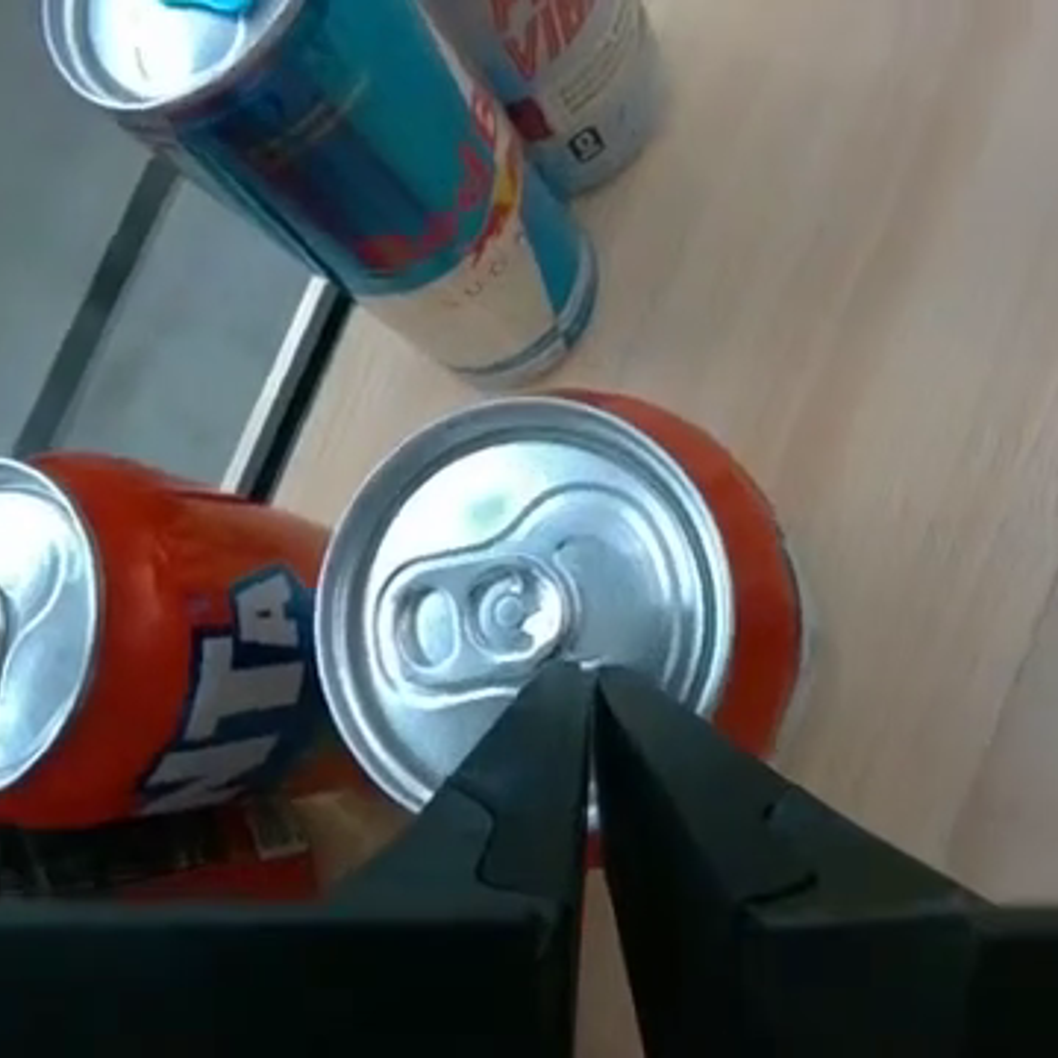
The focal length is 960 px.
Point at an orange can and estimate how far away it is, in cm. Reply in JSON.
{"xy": [86, 692], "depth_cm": 13.9}
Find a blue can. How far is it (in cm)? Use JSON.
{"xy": [312, 104], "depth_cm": 14.3}
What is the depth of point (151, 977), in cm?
3.5
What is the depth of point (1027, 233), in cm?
21.6
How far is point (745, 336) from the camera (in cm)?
23.6
